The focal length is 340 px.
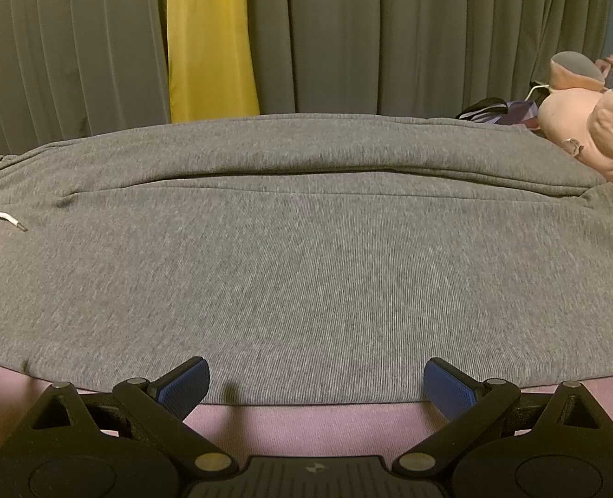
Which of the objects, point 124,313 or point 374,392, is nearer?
point 374,392

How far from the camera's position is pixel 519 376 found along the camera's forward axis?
146mm

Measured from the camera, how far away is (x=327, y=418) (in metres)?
0.137

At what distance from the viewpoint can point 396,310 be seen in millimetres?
178

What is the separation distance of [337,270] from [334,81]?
926mm

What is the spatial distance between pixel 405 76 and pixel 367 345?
103.2 centimetres

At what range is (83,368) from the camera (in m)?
0.145

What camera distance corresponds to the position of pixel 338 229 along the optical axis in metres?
0.222

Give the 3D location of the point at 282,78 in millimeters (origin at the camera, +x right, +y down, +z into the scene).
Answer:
(-73, -509, 932)

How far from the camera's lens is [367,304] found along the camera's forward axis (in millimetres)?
180

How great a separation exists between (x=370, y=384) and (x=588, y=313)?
6.53 inches

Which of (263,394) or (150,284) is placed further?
(150,284)

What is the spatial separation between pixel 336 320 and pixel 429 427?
0.235 ft

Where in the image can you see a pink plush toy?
(608, 146)

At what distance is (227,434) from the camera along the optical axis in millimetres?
131

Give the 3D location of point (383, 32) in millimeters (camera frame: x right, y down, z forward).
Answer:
(225, -655, 862)

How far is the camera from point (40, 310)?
16.8cm

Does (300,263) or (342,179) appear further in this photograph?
(342,179)
